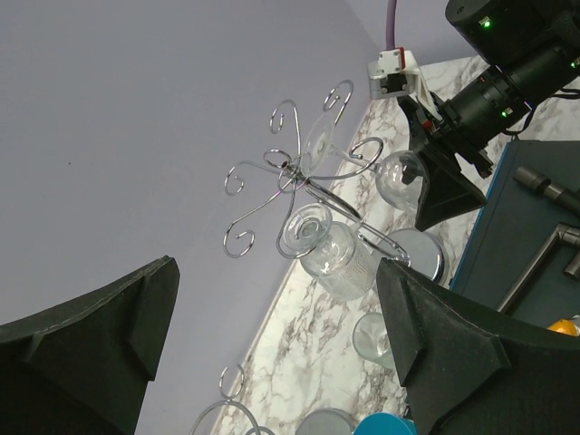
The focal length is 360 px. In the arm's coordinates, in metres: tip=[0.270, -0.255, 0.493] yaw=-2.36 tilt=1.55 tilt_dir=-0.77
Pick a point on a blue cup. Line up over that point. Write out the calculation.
Blue cup: at (381, 420)
Going straight down, the gripper lands at: (522, 414)
Error right in the image ~ -0.127 m
Error up in the image ~ -0.006 m
Image right, in the arm's axes = (cos(yaw), sin(yaw)) = (cos(-2.36), sin(-2.36)) = (-0.710, -0.704)
Image up, in the arm's axes = (-sin(yaw), cos(yaw)) = (0.704, -0.710)
Move = error right * image right + error up * image up = -0.127 * (-0.710, -0.704) + (-0.006) * (0.704, -0.710) = (0.086, 0.094) m
New position = tip + move = (0.270, -0.255) + (0.086, 0.094) = (0.356, -0.161) m
Length of the move = sqrt(0.086**2 + 0.094**2) = 0.127 m
Lined up before moving (within 0.02 m)? 0.127 >= 0.02, so no
